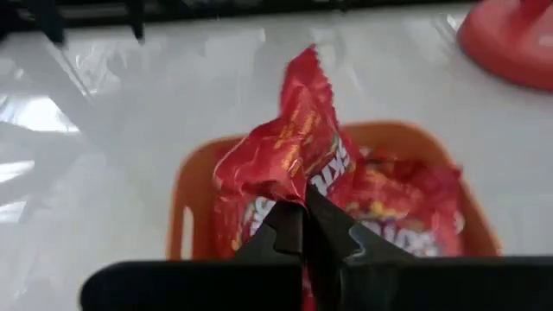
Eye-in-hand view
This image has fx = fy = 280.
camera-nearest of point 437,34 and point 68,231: point 68,231
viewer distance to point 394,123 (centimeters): 17
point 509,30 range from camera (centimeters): 29
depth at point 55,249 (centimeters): 19
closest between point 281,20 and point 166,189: point 166,189
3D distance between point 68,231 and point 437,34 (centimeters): 42
